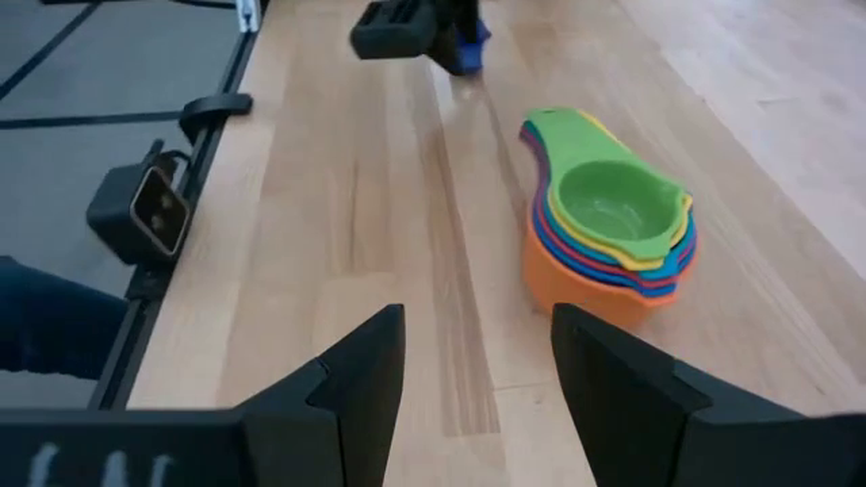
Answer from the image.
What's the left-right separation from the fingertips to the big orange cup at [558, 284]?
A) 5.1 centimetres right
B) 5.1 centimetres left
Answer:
A) 5.1 centimetres right
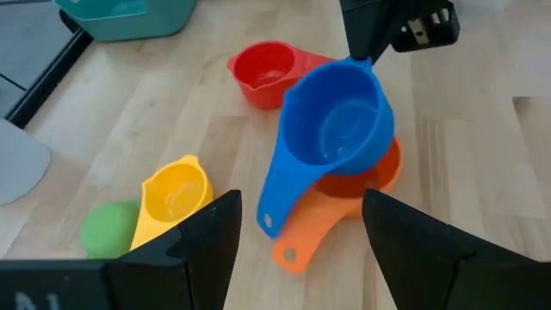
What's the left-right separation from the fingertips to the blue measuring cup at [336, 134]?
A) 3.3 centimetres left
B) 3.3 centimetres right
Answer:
B) 3.3 centimetres right
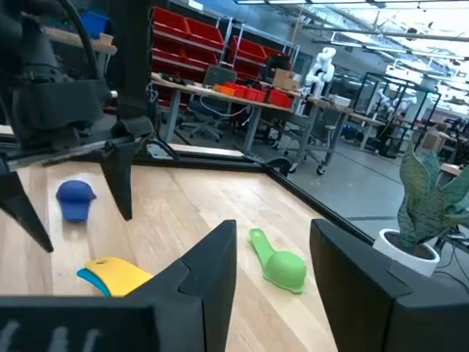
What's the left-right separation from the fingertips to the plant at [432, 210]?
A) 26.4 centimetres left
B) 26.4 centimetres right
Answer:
B) 26.4 centimetres right
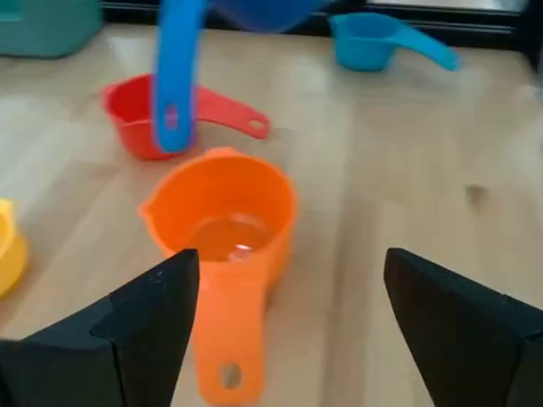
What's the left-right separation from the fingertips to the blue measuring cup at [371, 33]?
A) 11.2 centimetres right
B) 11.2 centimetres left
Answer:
A) 11.2 centimetres right
